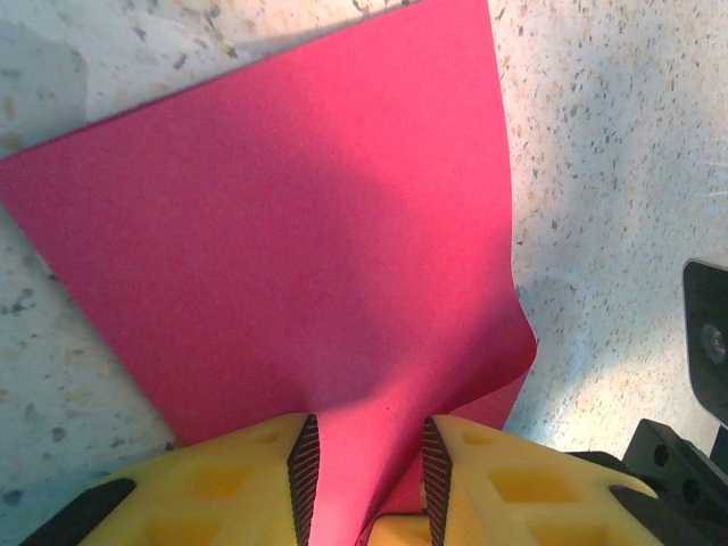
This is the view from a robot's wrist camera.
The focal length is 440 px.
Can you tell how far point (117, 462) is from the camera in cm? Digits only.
6.9
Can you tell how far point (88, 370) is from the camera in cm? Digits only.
6.3
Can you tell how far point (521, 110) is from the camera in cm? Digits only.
11.7
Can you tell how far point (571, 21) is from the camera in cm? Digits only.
12.2
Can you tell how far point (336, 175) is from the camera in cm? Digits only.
8.3
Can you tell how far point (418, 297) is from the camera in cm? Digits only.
10.6
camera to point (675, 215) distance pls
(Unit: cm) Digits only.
22.6
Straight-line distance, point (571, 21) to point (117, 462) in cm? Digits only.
14.9
